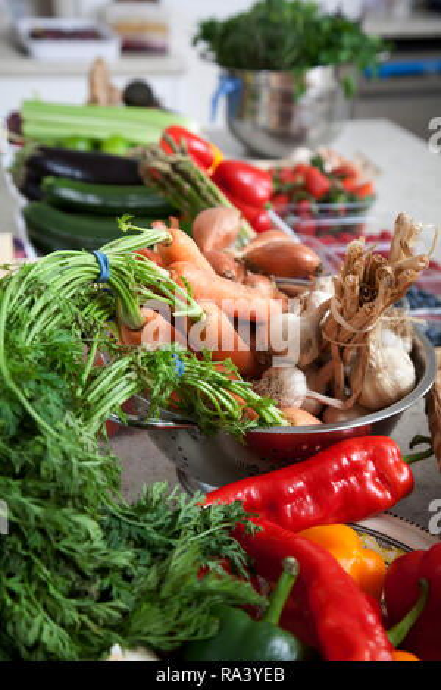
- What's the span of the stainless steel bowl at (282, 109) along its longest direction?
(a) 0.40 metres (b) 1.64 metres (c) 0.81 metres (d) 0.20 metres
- (d) 0.20 metres
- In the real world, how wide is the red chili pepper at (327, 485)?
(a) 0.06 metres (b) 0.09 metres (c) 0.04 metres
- (a) 0.06 metres
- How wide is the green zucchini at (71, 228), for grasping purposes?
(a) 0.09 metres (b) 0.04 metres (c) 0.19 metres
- (b) 0.04 metres
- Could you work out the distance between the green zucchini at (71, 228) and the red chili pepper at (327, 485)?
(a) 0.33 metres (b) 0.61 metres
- (b) 0.61 metres
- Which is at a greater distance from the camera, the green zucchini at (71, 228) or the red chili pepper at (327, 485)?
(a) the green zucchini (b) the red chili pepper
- (a) the green zucchini
